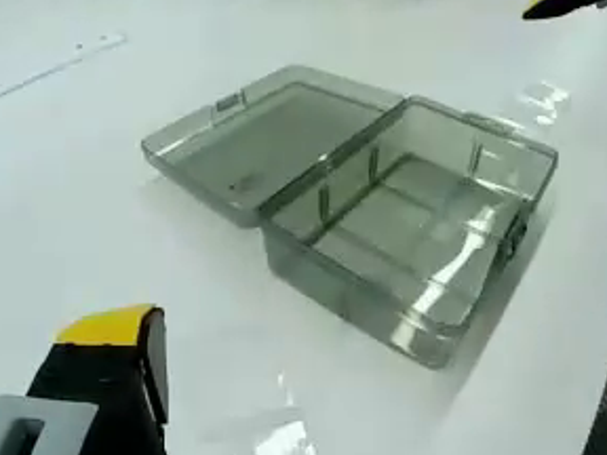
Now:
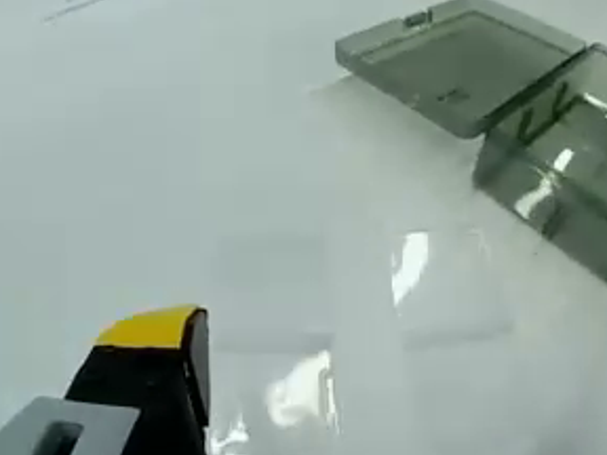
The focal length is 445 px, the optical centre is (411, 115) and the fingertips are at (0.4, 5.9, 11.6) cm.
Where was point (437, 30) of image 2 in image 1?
[254, 109]
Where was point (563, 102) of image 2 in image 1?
[383, 165]
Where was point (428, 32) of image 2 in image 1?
[243, 114]
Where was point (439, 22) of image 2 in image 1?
[255, 100]
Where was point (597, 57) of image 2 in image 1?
[414, 111]
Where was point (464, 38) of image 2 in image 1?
[284, 113]
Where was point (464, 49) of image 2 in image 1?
[280, 126]
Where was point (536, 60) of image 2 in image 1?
[349, 125]
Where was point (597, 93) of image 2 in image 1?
[423, 148]
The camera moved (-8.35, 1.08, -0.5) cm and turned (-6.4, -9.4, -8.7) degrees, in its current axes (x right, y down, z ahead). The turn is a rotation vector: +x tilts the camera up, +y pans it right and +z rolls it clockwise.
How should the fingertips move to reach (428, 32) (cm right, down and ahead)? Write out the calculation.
Same point in image 1: (243, 114)
Lens distortion: too large to triangulate
Depth ≈ 32.9 cm
Right of the camera = (x − centre x) × depth / focal length = (428 − 411) × 32.9 / 445 = 1.3 cm
Down from the camera = (y − centre y) × depth / focal length = (32 − 115) × 32.9 / 445 = -6.1 cm
Offset = (right, down, depth) − fingertips = (1.3, -6.1, 32.9) − (0.4, 5.9, 11.6) = (0.9, -12.0, 21.3) cm
Between the fingers? no
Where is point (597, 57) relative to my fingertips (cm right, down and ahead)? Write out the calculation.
Same point in image 1: (414, 111)
Lens distortion: too large to triangulate
Depth ≈ 31.6 cm
Right of the camera ≈ 14.1 cm
Down from the camera ≈ -4.4 cm
Offset = (right, down, depth) − fingertips = (14.1, -4.4, 31.6) − (0.4, 5.9, 11.6) = (13.7, -10.3, 20.0) cm
Between the fingers? no
